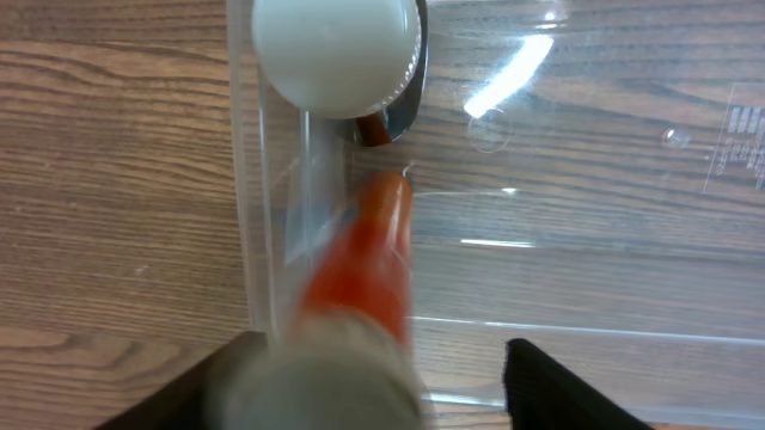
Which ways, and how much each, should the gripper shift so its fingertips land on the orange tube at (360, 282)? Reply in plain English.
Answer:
4 millimeters left, 22 millimeters up and 1 millimeter back, relative to the hand.
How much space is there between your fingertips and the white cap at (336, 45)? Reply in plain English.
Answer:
Distance is 70 millimeters.
